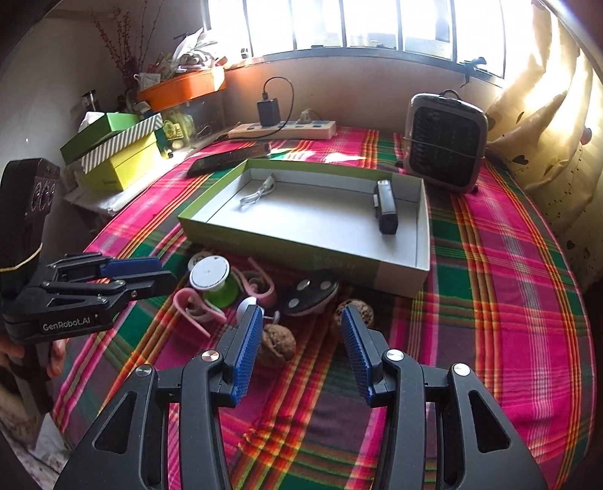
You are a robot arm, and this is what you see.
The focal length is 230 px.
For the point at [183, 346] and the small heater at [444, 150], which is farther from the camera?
The small heater at [444, 150]
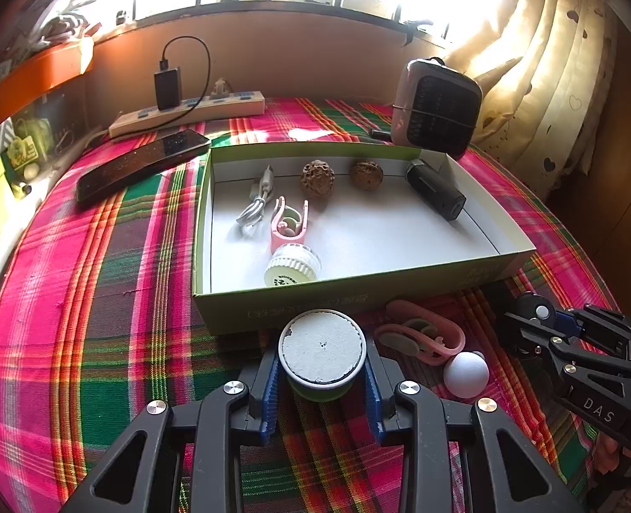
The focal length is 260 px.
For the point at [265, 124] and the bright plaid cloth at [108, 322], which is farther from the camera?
The point at [265, 124]
